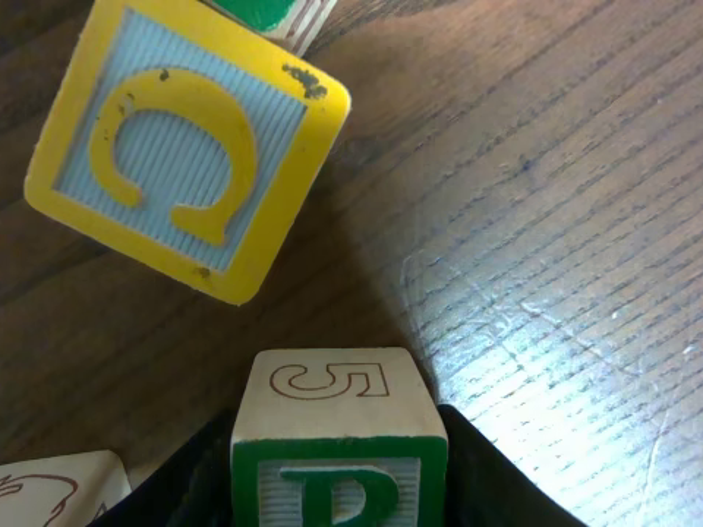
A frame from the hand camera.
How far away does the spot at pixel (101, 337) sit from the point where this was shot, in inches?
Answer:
3.5 in
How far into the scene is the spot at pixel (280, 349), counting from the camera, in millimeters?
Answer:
91 mm
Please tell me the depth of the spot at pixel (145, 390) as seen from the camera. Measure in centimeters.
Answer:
9.1 cm
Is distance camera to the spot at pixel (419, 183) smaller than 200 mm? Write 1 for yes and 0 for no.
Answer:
1
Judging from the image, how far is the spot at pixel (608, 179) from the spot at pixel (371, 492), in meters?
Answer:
0.069 m
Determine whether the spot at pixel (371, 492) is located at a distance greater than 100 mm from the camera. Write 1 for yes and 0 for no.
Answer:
0
